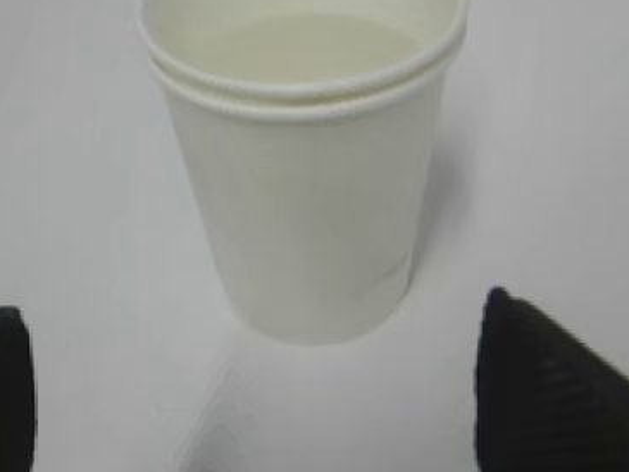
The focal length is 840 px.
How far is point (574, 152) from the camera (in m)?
0.27
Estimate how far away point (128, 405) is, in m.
0.21
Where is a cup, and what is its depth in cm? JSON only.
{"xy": [302, 42], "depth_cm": 21.4}
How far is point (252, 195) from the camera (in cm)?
18.3
